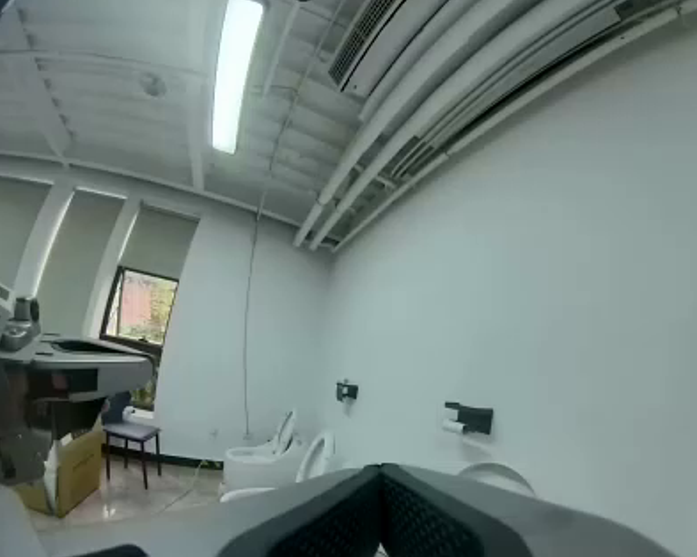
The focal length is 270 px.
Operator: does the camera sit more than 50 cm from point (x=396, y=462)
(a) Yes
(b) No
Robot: a
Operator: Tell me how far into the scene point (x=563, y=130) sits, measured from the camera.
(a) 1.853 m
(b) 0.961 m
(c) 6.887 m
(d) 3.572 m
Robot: b
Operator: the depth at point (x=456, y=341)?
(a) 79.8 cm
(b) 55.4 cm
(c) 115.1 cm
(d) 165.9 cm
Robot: c
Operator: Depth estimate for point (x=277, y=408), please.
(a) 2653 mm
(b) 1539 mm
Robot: a
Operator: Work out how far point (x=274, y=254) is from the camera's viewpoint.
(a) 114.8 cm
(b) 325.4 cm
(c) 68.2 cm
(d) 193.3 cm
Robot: b
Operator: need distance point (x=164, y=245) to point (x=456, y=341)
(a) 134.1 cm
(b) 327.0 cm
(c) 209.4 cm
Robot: b
